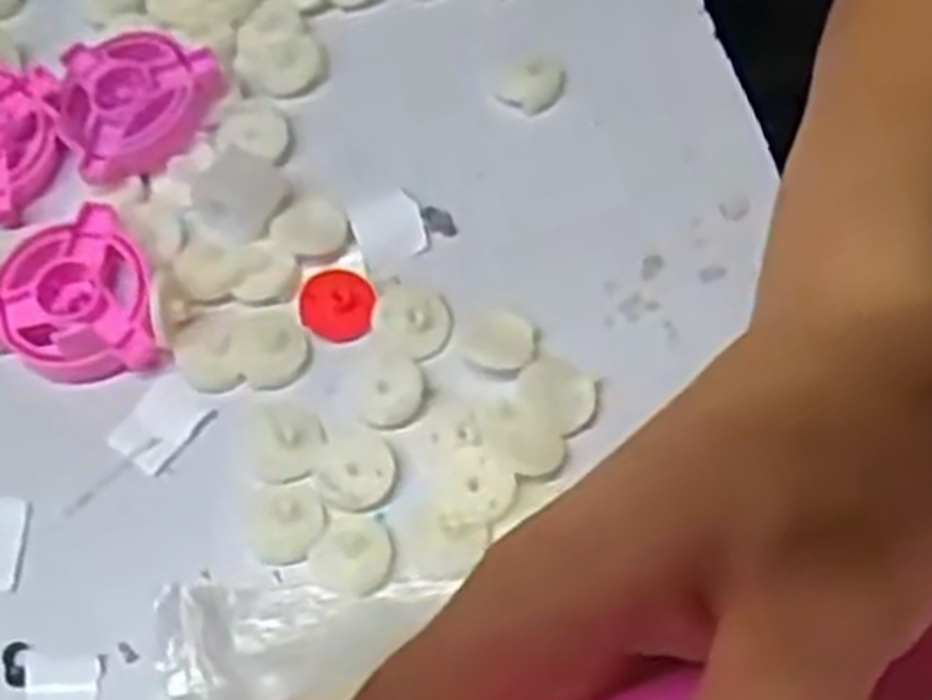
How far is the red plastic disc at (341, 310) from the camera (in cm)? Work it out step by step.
Opposite edges: (296, 302), (377, 302)
Physical size ≈ 2.5 cm
Size in pixels = 377 − 296 = 81 px
Focal length ≈ 1210 px
Distance from the camera = focal length × physical size / size in pixels = 1210 × 2.5 / 81 = 37.3 cm
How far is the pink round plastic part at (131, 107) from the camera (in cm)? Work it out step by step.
Opposite edges: (57, 94), (224, 94)
Physical size ≈ 5.4 cm
Size in pixels = 224 − 57 = 167 px
Distance from the camera = focal length × physical size / size in pixels = 1210 × 5.4 / 167 = 39.1 cm
